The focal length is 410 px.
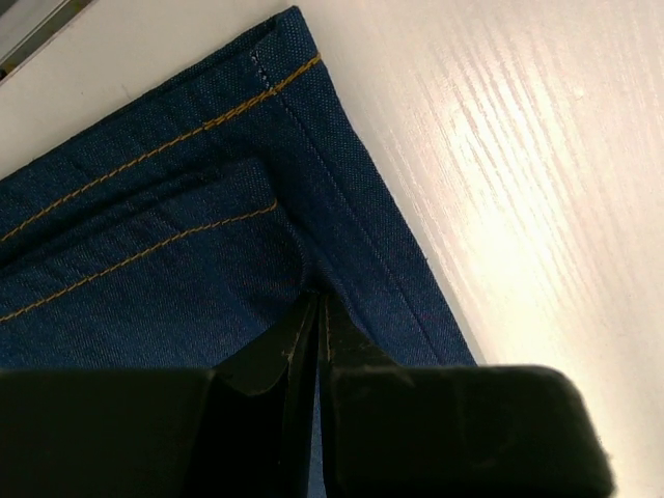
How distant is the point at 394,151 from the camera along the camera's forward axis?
4.96 inches

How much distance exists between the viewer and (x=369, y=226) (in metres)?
0.135

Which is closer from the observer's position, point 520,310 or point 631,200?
point 631,200

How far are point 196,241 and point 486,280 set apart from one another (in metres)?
0.103

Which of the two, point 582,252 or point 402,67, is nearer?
point 402,67

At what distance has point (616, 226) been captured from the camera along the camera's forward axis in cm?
13.5

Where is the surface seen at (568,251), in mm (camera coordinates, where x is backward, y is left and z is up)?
(-140, -81, 1)

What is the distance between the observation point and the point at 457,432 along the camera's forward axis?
0.031 metres

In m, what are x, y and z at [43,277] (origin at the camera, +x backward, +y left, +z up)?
(-0.143, 0.104, -0.008)

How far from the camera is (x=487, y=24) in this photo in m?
0.109

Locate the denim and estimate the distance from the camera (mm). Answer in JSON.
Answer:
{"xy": [156, 239], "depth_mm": 136}

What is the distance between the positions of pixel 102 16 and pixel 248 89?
0.144 feet

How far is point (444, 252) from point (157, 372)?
0.121 m

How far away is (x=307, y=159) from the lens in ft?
0.410

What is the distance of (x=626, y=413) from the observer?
0.175 meters

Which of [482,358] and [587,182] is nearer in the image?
[587,182]

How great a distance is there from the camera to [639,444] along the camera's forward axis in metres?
0.184

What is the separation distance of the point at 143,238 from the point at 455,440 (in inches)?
5.14
